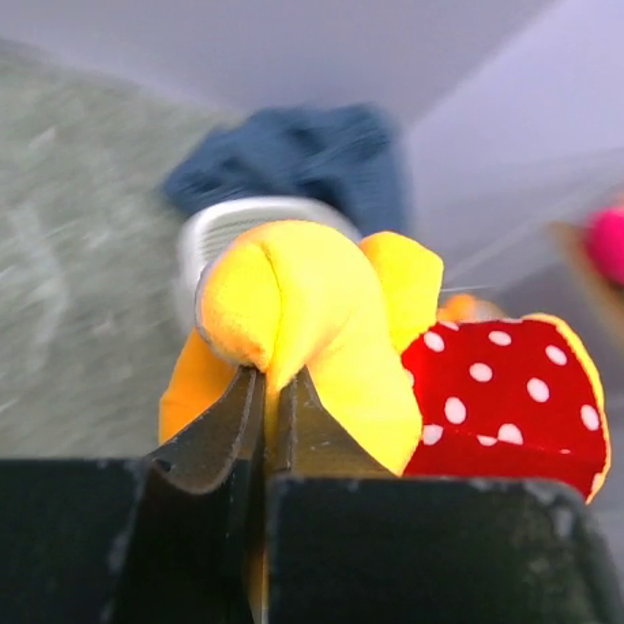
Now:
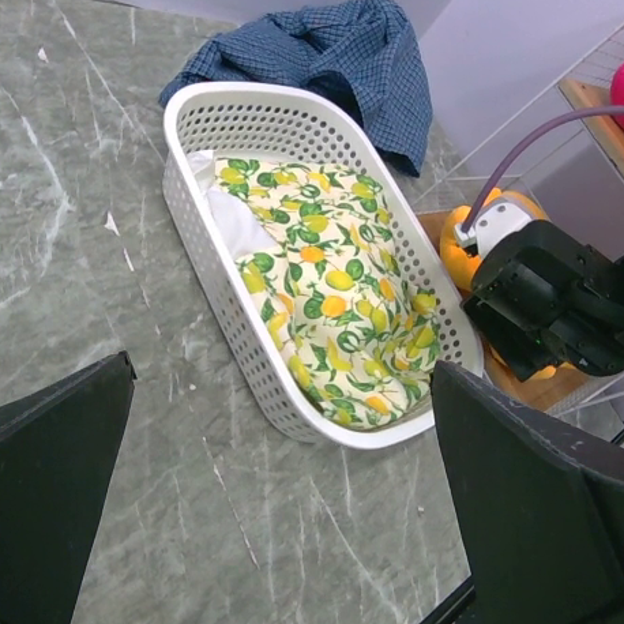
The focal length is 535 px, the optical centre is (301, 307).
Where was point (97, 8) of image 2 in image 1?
[105, 90]
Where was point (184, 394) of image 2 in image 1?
hidden
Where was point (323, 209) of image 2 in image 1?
hidden
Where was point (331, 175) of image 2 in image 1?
hidden
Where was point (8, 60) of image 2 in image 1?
[12, 140]
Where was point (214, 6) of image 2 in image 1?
[218, 95]
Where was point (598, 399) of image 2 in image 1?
hidden
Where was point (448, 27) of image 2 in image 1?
[430, 136]
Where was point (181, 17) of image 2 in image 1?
[186, 103]
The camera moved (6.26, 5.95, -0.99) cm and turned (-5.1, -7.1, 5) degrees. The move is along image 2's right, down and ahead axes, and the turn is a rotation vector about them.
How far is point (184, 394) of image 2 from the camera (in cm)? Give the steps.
Same point in image 1: hidden, so can't triangulate
Depth ≈ 42.9 cm
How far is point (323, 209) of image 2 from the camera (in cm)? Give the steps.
Same point in image 1: hidden, so can't triangulate
Depth ≈ 51.1 cm
